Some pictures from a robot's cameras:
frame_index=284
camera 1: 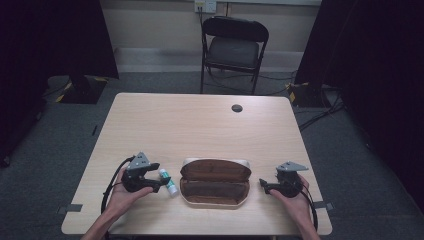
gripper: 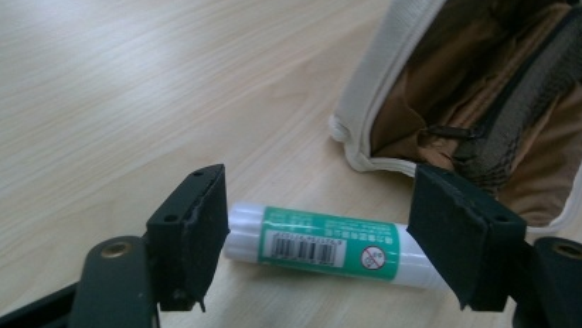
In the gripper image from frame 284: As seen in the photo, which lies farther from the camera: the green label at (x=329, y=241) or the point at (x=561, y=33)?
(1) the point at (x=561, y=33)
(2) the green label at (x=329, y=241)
(1) the point at (x=561, y=33)
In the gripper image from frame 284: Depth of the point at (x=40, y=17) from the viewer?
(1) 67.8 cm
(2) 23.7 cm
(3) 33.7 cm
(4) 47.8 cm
(2) 23.7 cm
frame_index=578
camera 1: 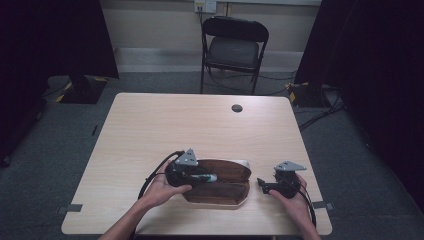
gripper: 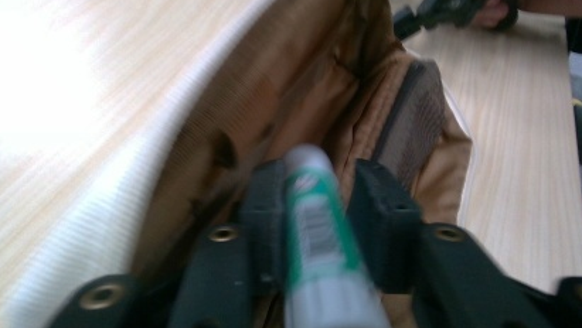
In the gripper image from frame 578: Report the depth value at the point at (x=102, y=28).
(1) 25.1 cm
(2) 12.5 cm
(1) 25.1 cm
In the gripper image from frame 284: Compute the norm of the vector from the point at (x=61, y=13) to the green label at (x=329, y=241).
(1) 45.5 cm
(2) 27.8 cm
(2) 27.8 cm
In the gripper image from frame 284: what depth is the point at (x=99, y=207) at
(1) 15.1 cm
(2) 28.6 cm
(1) 15.1 cm
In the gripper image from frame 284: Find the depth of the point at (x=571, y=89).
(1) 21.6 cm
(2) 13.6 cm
(1) 21.6 cm
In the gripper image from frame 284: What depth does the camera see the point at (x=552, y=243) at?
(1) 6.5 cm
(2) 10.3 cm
(1) 6.5 cm
